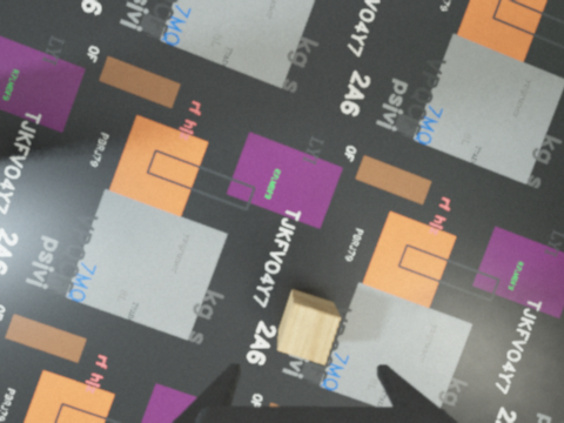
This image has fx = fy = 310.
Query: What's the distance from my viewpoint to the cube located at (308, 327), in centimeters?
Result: 21.9 centimeters
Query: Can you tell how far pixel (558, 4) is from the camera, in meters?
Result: 0.246 meters
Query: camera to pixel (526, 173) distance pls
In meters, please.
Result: 0.250 meters
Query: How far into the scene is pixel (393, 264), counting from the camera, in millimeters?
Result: 254 millimeters
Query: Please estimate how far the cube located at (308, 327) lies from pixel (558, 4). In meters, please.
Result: 0.331 meters
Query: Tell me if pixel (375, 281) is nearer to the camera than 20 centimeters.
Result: no
